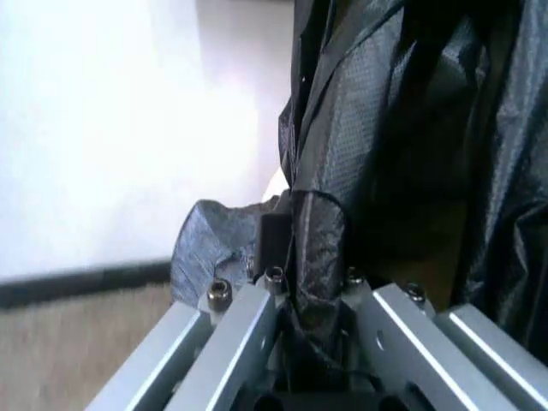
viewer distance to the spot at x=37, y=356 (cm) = 46.3
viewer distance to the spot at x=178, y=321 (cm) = 7.7
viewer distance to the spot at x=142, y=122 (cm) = 38.1
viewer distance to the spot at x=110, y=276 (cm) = 51.7
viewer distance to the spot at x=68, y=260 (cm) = 48.4
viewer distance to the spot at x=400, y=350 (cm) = 7.2
